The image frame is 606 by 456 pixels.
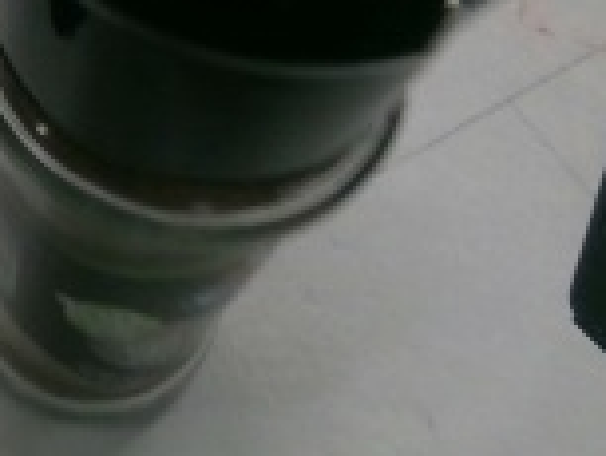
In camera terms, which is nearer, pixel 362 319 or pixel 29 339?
pixel 29 339

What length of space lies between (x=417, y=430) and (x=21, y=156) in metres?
0.103

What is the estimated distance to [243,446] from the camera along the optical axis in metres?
0.146

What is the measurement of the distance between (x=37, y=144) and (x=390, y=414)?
0.329 ft

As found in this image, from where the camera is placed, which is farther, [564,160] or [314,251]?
[564,160]

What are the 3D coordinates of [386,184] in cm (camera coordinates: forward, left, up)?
(17.8, -1.5, 0.9)

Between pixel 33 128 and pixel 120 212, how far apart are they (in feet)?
0.035

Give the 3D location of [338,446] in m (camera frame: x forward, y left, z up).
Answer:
(0.151, -0.005, -0.037)

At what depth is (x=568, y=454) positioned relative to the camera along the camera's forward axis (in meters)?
0.165

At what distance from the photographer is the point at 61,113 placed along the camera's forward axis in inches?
2.78

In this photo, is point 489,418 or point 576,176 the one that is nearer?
point 489,418

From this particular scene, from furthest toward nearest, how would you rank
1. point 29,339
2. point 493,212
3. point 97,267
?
1. point 493,212
2. point 29,339
3. point 97,267

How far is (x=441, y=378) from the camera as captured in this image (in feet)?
0.535

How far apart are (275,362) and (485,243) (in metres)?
0.051

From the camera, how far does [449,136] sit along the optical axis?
18.8 cm

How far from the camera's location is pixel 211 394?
0.147m

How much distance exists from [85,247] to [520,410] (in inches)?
4.15

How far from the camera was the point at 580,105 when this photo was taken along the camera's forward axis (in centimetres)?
20.3

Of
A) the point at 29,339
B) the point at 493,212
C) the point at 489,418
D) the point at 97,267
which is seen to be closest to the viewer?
the point at 97,267

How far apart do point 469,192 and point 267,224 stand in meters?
0.108

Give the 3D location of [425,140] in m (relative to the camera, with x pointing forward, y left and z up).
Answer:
(0.186, -0.024, 0.018)

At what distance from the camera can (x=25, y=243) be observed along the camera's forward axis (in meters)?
0.093

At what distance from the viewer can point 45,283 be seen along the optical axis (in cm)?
9.6
